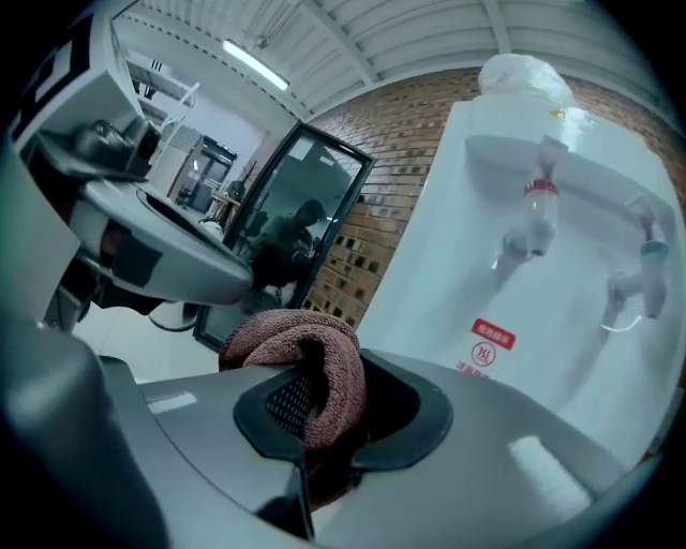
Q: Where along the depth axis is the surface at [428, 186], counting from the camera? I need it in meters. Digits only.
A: 0.126
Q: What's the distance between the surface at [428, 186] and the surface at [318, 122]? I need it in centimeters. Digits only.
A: 252.8
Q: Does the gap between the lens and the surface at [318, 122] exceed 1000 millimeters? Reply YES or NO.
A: YES
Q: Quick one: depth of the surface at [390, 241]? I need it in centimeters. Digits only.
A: 60.9
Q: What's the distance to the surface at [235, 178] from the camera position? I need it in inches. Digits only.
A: 110.1
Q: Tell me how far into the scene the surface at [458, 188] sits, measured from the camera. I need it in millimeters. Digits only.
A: 112
